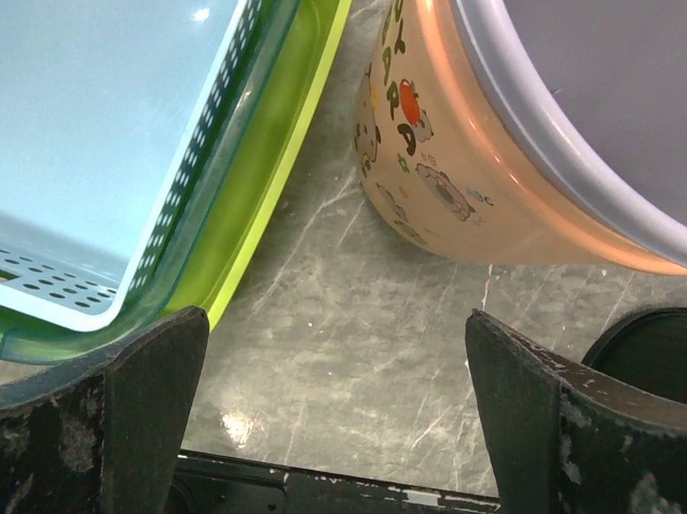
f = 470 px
Prompt: Determine whether the gripper fingers lie to the left or right of the blue basket at pixel (60, 94) in image coordinates.
Response: right

Prompt: Is the blue basket at pixel (60, 94) farther from or closer to the camera than the bucket at pixel (527, 91)? State which.
Response: farther

Prompt: Tell me whether the blue basket at pixel (60, 94) is left or right of the bucket at pixel (527, 91) in the image.
Response: left

